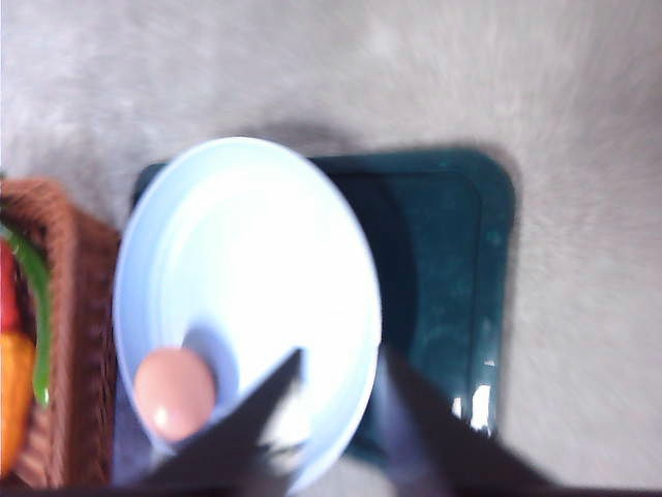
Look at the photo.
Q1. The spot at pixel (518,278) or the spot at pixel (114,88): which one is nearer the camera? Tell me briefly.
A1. The spot at pixel (518,278) is the nearer one.

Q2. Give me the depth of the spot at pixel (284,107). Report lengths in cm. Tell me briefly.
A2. The camera is 27.9 cm from the spot at pixel (284,107).

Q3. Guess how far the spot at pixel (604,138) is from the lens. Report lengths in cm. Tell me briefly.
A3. Its depth is about 19.5 cm.

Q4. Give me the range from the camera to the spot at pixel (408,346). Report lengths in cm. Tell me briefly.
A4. I'd say 23.5 cm.

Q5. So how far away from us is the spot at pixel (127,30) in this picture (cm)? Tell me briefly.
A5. I'd say 35.7 cm.

